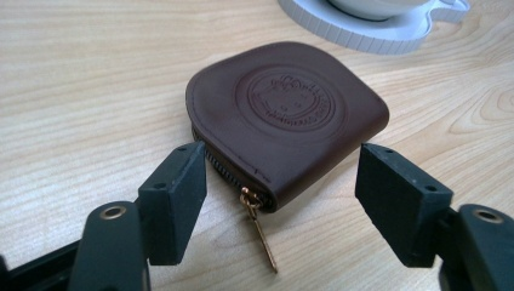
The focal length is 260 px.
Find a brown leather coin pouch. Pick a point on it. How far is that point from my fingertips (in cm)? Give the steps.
Where the fingertips would meet: at (279, 163), depth ~ 11.4 cm
Brown leather coin pouch: at (284, 112), depth ~ 13.8 cm
Ahead = object depth - fingertip depth = 13.8 - 11.4 = 2.4 cm
Right of the fingertips ~ 0.5 cm
Down from the fingertips ~ -2.5 cm
Distance = sqrt(ahead**2 + right**2 + down**2) = sqrt(2.4**2 + 0.5**2 + (-2.5)**2) = 3.5 cm
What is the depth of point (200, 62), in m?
0.193
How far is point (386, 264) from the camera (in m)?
0.128
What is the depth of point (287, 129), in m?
0.132
